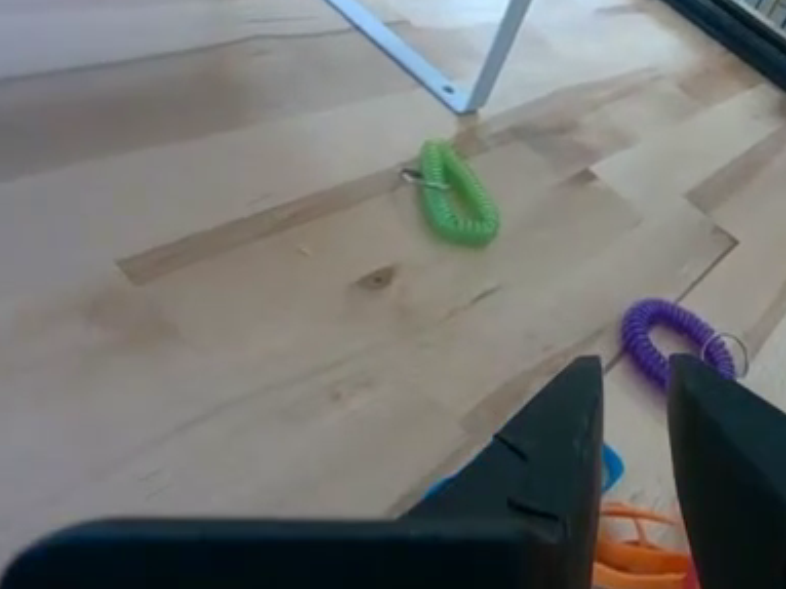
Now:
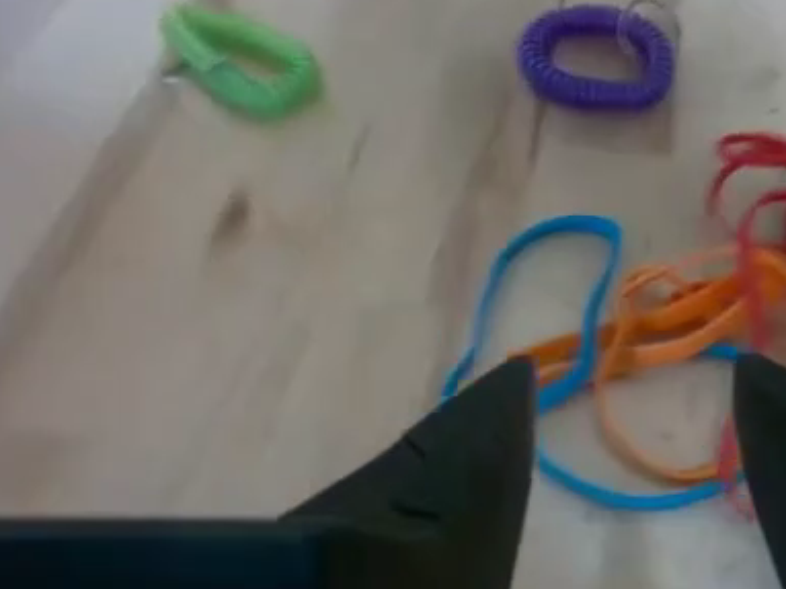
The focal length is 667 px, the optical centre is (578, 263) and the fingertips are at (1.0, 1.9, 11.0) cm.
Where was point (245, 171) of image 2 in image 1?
[405, 258]
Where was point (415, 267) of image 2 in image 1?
[469, 393]
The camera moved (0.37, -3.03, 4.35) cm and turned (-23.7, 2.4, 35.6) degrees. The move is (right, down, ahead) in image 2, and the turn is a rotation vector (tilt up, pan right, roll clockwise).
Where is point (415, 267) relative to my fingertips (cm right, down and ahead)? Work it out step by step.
In image 1: (469, 393)
Lens distortion: small
With the camera's turn undone = (469, 393) rotated by (23.7, -2.4, -35.6) degrees = (455, 179)
Parallax in y = 179 - 267 = -88 px
Pixels from centre = 179 - 263 = -84 px
Depth = (focal length * move down - pixels from centre * move ahead) / parallax = (667 * (-3.03) - (-84) * 4.35) / (-88) = (-2021.01 - (-365.4)) / (-88) = -1655.61 / (-88) = 18.8 cm
Right of the camera = (x - centre x) * depth / focal length = (415 - 578) * 18.8 / 667 = -4.6 cm
Down from the camera = (y - centre y) * depth / focal length = (267 - 263) * 18.8 / 667 = 0.1 cm
Offset = (right, down, depth) - fingertips = (-4.6, 0.1, 18.8) - (1.0, 1.9, 11.0) = (-5.6, -1.8, 7.8) cm
Is that point where the fingertips would close? no
